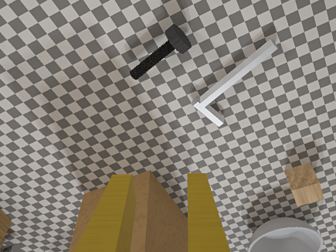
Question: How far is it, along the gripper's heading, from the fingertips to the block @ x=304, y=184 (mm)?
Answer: 117mm

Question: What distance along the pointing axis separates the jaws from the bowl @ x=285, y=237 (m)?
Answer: 0.139m

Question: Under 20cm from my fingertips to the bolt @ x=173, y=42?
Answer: Yes

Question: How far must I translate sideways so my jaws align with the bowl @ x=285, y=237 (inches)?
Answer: 4.8in right

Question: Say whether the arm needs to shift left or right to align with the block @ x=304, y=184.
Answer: Right

